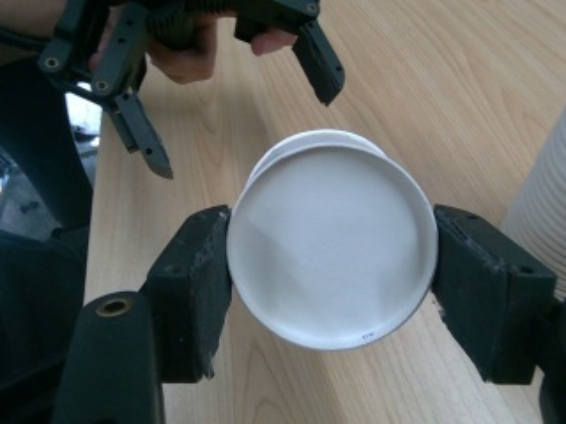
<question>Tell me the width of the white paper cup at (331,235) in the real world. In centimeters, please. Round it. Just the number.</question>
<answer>5</answer>
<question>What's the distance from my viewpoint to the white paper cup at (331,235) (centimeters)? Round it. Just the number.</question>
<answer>9</answer>
